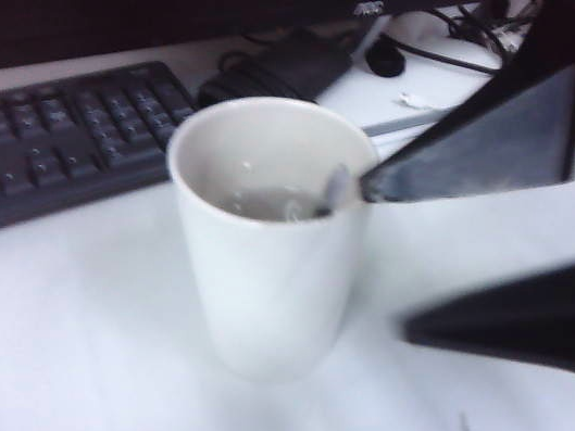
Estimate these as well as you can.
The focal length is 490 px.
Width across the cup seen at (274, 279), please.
Best guess: 2.9 in.
